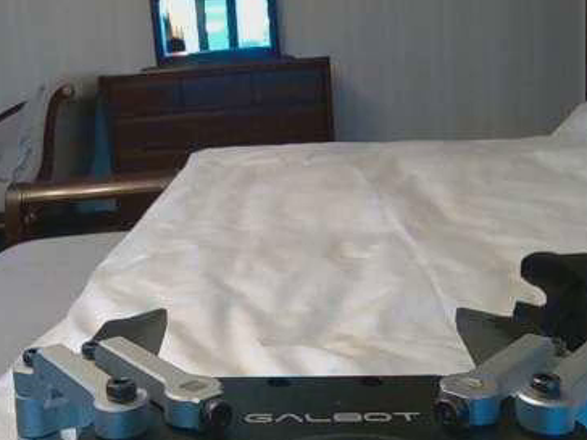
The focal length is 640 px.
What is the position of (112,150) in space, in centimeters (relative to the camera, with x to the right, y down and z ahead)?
(-91.8, -35.3, 318.9)

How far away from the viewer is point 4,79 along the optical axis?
3.539 m

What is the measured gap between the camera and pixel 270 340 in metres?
0.558

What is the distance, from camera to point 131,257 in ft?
2.832

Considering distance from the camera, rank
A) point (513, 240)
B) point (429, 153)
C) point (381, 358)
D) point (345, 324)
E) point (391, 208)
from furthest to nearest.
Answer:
1. point (429, 153)
2. point (391, 208)
3. point (513, 240)
4. point (345, 324)
5. point (381, 358)

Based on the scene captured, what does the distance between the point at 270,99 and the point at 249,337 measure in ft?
8.886

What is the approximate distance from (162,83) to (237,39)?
0.634m

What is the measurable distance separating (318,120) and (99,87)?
111.5 centimetres

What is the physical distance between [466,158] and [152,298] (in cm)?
86.2

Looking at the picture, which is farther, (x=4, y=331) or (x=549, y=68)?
(x=549, y=68)

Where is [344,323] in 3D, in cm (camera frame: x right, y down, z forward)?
(4.6, 9.3, 58.6)

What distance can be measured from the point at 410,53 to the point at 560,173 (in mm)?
2681

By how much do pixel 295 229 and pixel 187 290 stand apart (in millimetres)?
263

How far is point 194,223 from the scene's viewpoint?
99.1cm

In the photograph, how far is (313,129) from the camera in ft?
10.574

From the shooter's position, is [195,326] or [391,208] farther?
[391,208]

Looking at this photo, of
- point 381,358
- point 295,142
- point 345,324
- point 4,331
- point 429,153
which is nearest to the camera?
point 381,358

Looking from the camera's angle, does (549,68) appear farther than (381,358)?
Yes

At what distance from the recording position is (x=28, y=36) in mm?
3493

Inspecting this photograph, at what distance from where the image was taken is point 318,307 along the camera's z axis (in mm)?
623

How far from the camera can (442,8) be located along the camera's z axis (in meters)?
3.607

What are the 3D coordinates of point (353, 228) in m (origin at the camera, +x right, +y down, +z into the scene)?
(0.082, 0.010, 0.873)

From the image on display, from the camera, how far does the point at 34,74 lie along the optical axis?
3543 mm
